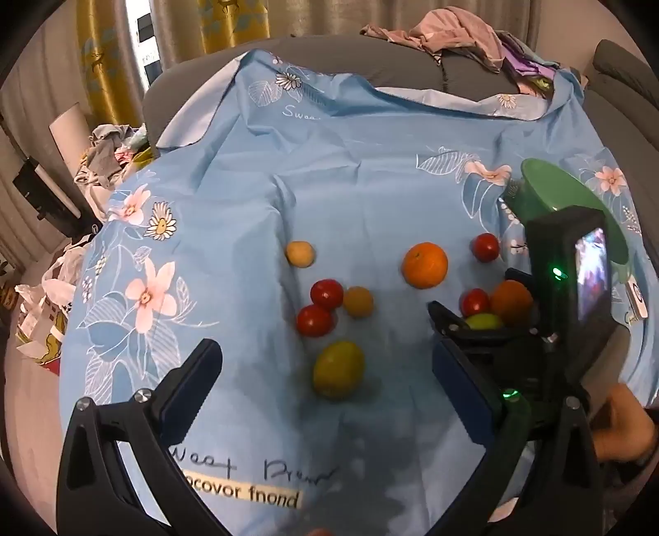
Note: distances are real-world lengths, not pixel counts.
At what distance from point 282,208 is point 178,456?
0.878 ft

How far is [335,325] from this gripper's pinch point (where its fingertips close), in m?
0.08

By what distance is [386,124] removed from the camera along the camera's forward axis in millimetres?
454

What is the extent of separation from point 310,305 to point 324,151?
0.23 meters

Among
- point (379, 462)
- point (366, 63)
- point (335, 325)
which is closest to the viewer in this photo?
point (379, 462)

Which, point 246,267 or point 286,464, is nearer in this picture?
point 286,464

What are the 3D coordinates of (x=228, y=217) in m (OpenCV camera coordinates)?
(-0.115, -0.059, 0.263)

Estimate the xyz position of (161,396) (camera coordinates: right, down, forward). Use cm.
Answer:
(-5.6, 4.2, 6.2)

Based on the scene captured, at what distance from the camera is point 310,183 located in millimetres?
305

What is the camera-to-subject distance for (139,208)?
0.30 meters

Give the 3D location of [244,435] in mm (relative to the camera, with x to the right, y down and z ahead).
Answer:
(-64, 122, 150)

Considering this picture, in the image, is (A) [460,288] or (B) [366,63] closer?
(A) [460,288]

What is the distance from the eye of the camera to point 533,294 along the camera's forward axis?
172 mm

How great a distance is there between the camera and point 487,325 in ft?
0.56

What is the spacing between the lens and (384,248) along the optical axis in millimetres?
259

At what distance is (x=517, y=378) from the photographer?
0.338 feet

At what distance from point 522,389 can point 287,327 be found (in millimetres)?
161

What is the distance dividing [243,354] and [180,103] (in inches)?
22.48

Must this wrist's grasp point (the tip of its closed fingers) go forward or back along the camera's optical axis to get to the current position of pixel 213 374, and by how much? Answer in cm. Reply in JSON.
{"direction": "back", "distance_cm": 3.6}

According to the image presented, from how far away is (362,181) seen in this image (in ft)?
1.02

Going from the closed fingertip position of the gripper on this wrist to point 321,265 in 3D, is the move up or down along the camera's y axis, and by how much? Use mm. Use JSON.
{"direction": "up", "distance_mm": 39}

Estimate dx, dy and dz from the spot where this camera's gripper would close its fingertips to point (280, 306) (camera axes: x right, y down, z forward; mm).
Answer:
(-38, -7, 57)

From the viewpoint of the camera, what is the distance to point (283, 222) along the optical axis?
25.1 centimetres

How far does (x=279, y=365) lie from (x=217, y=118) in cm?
53.6

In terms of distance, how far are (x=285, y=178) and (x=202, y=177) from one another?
0.484 feet

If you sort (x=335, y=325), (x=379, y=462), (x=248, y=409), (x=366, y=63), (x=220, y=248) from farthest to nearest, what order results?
(x=366, y=63)
(x=220, y=248)
(x=335, y=325)
(x=248, y=409)
(x=379, y=462)

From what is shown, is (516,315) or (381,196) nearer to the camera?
(516,315)
